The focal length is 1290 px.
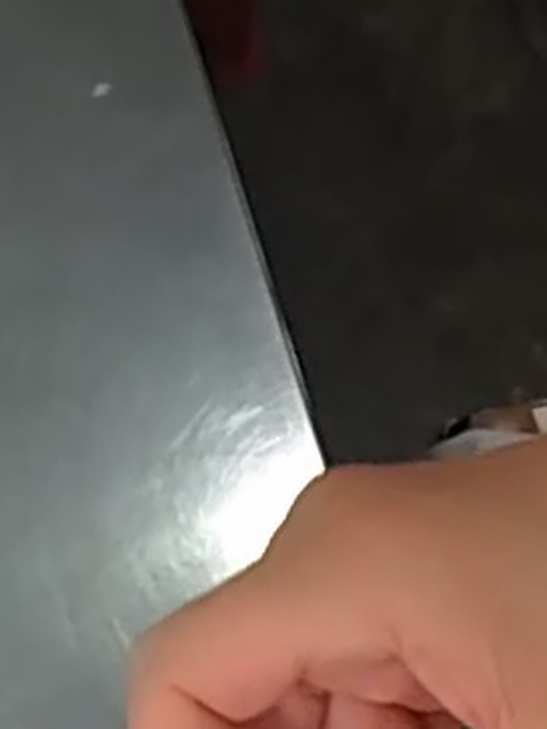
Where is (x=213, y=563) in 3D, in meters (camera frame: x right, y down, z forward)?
(-0.017, 0.056, 0.362)

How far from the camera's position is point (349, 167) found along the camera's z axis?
123.7cm

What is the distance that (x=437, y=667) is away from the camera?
203 millimetres

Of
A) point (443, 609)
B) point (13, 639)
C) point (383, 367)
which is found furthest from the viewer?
point (383, 367)

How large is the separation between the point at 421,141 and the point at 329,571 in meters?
1.099

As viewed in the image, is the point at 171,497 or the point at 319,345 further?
the point at 319,345

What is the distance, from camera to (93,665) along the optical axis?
1.121ft

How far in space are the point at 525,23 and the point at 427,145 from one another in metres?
0.172

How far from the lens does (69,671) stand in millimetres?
339

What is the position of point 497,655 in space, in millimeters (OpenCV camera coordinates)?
(34, 45, 201)

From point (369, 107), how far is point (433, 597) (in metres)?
1.105

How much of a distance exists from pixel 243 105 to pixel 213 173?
84.9cm

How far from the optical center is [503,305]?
47.48 inches

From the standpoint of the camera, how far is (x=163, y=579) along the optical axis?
360 mm

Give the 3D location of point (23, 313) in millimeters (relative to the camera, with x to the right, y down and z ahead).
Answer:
(-75, -15, 381)

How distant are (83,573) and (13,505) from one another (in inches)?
1.09

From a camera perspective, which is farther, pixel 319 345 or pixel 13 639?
pixel 319 345

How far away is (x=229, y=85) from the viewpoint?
1236 mm

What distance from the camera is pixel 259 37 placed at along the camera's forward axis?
4.118 ft

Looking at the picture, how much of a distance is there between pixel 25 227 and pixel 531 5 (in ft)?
3.407

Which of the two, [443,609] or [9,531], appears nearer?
[443,609]

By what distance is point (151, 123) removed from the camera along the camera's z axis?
40.9 cm

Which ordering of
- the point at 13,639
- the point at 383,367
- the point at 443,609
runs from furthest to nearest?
the point at 383,367, the point at 13,639, the point at 443,609
